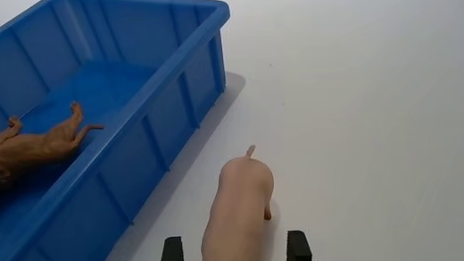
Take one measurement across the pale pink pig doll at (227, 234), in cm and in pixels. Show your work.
Physical size ≈ 3.2 cm
Edges: (206, 226), (263, 249)
Size in pixels = sqrt((263 - 206)^2 + (249 - 226)^2) = 61 px
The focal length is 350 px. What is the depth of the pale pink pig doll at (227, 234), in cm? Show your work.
Depth = focal length * physical size / size in pixels = 350 * 3.2 / 61 = 18.4 cm
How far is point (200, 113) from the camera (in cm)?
28.2
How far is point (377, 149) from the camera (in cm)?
25.1
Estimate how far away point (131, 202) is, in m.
0.23
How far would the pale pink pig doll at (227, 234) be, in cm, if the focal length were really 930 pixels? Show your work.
Depth = focal length * physical size / size in pixels = 930 * 3.2 / 61 = 48.8 cm
